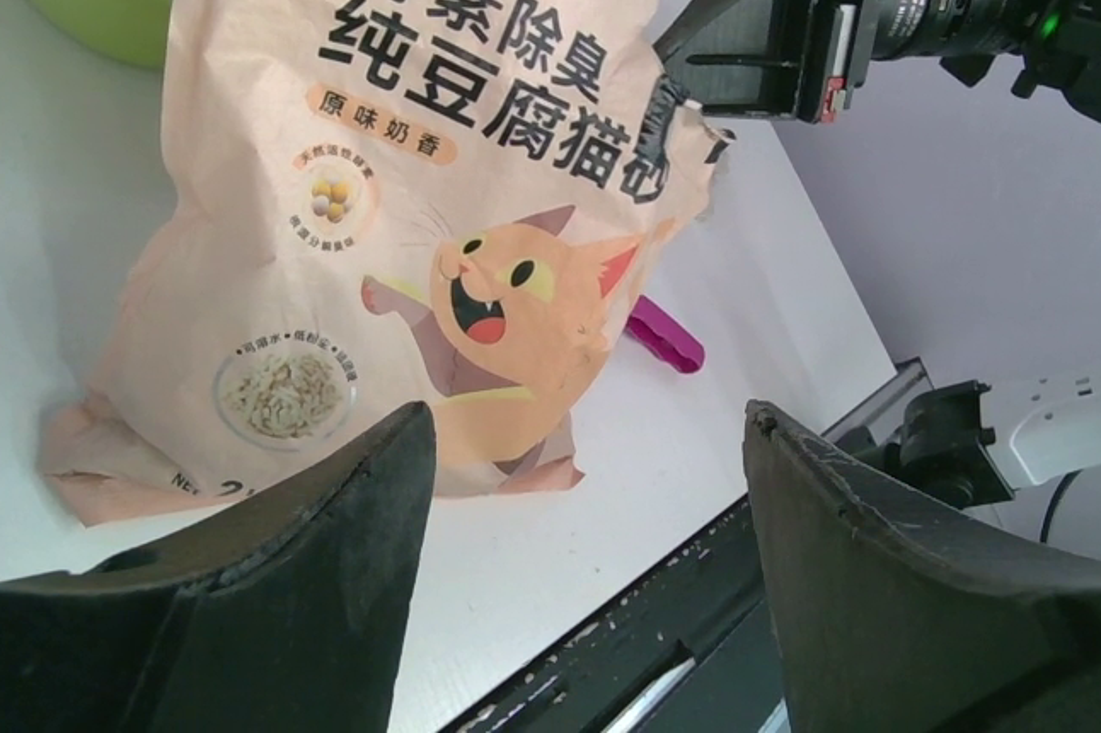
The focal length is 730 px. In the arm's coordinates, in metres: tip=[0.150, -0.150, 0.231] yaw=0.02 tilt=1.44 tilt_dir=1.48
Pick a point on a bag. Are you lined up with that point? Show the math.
Bag: pixel (443, 152)
Where the gripper would land if it went straight down: (231, 581)
Gap right in the picture ≈ 0.003 m
Gap up in the picture ≈ 0.136 m
Picture right, in the arm's axes = (cos(yaw), sin(yaw)) = (cos(0.02), sin(0.02)) = (1.000, 0.020)
Picture up, in the arm's axes = (-sin(yaw), cos(yaw)) = (-0.020, 1.000)
Move = gap right × picture right + gap up × picture up = 0.003 × (1.000, 0.020) + 0.136 × (-0.020, 1.000) = (0.000, 0.136) m
Target = tip + move = (0.150, -0.150) + (0.000, 0.136) = (0.150, -0.014) m
Distance to move = √(0.000² + 0.136²) = 0.136 m
Lined up (within 0.02 m)? 0.136 ≥ 0.02, so no
